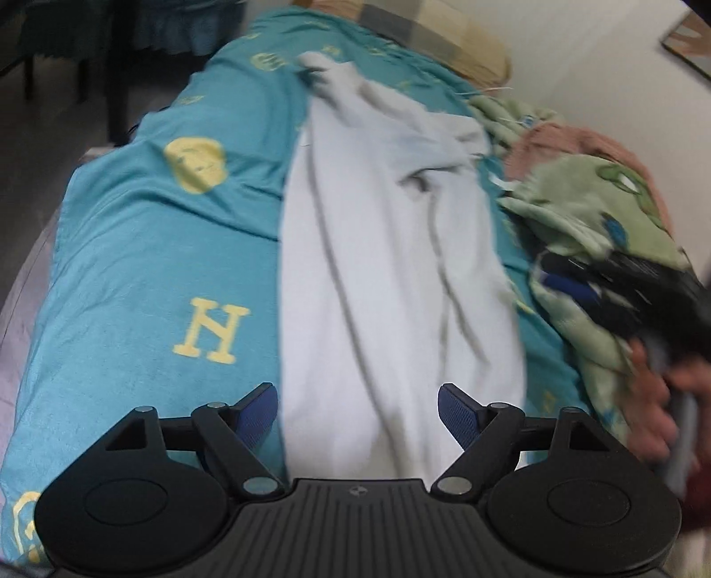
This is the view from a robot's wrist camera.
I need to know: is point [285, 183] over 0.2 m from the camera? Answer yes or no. Yes
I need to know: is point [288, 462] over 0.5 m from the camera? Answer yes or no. No
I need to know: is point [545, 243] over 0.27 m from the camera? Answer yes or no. Yes
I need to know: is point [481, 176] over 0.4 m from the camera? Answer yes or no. Yes
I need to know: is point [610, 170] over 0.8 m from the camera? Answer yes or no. No
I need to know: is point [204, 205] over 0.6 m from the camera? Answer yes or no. No
